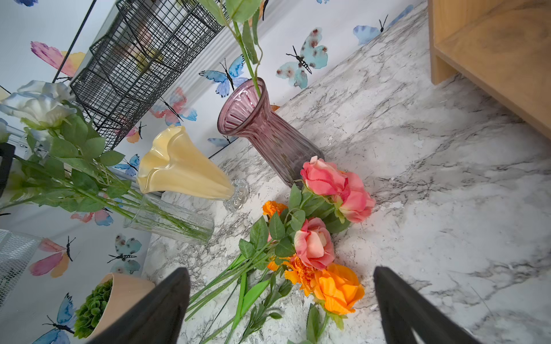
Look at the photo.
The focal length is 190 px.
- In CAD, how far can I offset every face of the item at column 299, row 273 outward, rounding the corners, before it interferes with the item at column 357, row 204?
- About 3.5 in.
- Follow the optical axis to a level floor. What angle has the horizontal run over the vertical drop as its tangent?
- About 47 degrees.
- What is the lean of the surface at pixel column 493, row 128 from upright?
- About 90 degrees.
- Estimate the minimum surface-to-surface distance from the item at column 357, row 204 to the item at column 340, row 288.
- About 2.6 in.
